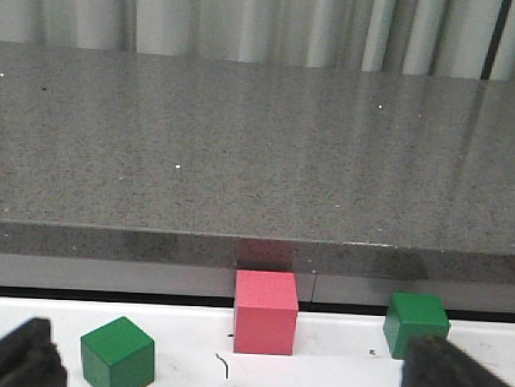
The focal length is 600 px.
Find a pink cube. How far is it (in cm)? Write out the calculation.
Pixel: (266, 295)
Edge pixels: (263, 353), (267, 271)
Size in pixels = sqrt((267 - 263)**2 + (353 - 271)**2) = 82 px
True size ~ 8.2 cm
Depth = focal length * true size / size in pixels = 600 * 8.2 / 82 = 60.0 cm
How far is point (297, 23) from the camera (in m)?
1.14
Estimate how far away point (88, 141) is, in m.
0.78
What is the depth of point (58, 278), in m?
0.65
